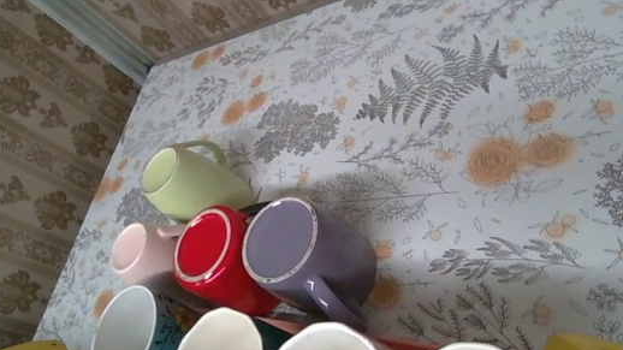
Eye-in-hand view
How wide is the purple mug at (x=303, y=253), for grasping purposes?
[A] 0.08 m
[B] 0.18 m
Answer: A
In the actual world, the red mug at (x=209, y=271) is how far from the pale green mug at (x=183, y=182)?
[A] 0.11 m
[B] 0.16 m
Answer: A
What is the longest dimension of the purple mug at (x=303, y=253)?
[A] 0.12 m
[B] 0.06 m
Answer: A
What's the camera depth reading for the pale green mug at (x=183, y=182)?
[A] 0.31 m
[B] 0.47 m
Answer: B
